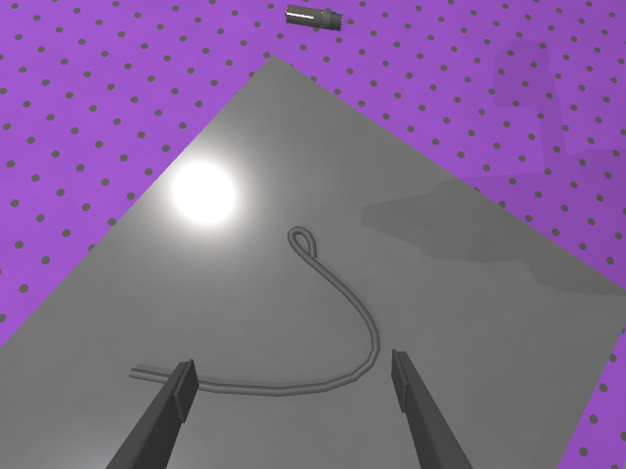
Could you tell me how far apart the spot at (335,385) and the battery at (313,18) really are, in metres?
0.305 m
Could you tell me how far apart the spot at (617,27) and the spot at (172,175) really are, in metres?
0.441 m
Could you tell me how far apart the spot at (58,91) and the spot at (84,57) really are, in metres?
0.038 m
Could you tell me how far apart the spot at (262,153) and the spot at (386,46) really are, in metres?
0.156 m
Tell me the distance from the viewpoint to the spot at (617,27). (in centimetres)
34.1 cm
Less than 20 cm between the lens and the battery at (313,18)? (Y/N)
N
